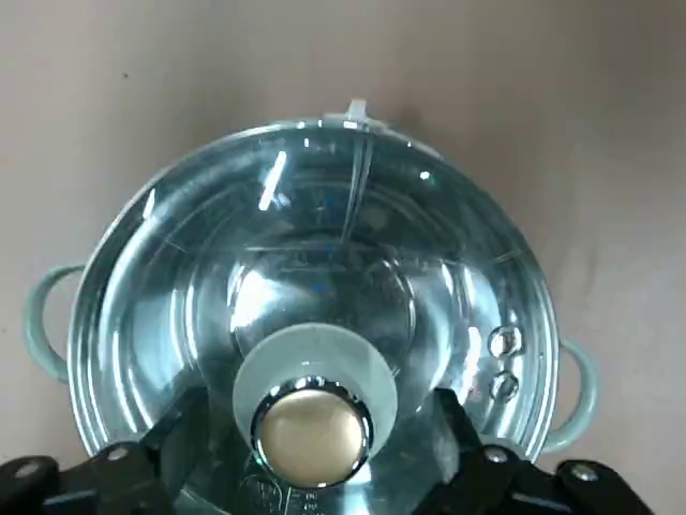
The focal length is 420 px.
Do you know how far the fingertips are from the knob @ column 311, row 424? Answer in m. 0.024
